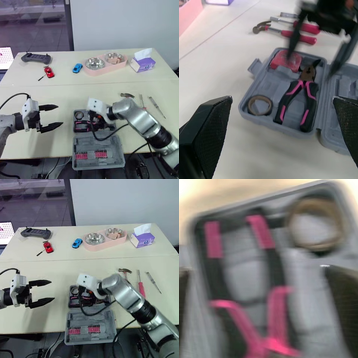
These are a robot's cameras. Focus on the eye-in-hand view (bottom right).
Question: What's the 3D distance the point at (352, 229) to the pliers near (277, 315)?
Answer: About 8.1 centimetres

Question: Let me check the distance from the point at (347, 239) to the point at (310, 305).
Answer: About 5.4 centimetres

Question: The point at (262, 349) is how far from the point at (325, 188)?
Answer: About 12.3 centimetres

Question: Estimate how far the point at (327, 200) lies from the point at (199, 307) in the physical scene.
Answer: About 12.2 centimetres

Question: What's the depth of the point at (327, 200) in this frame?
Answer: About 18.6 centimetres

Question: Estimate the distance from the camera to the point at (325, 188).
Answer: About 18.3 centimetres

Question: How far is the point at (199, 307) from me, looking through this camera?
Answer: About 16.0 centimetres

